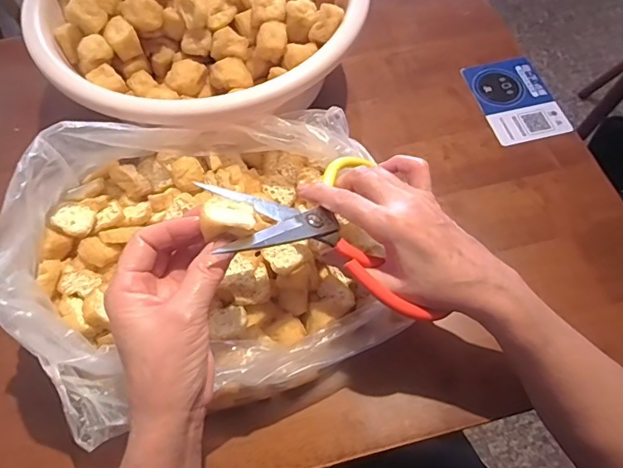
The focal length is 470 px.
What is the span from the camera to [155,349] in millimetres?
260

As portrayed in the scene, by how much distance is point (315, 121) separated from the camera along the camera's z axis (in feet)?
1.405

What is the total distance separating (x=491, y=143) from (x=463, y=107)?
0.194 ft

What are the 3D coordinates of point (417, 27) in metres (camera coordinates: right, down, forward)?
(0.143, -0.278, 0.634)

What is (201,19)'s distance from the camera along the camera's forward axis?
460 millimetres

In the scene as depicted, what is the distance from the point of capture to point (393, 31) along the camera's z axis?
63.6cm

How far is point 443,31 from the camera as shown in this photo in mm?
626

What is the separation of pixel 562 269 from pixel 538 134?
0.169 metres

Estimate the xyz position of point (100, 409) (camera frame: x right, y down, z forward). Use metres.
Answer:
(-0.145, 0.120, 0.320)

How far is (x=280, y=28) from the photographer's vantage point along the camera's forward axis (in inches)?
17.83

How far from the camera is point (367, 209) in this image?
32.9cm

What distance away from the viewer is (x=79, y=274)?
36.6 cm

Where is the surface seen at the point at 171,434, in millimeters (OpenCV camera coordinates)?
(-78, 111, 260)

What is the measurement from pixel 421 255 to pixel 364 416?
0.521 ft

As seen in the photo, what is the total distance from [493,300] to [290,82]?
0.250 metres

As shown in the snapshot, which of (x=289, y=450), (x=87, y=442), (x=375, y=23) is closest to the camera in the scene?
(x=87, y=442)

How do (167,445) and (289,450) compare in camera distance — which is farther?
(289,450)

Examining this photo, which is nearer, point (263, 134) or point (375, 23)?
point (263, 134)

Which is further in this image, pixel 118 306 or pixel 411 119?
pixel 411 119

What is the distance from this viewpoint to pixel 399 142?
0.544 meters

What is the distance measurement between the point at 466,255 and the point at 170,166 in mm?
261

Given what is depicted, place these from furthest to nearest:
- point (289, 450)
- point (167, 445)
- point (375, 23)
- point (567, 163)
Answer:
point (375, 23) > point (567, 163) > point (289, 450) > point (167, 445)

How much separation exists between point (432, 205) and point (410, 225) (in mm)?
39
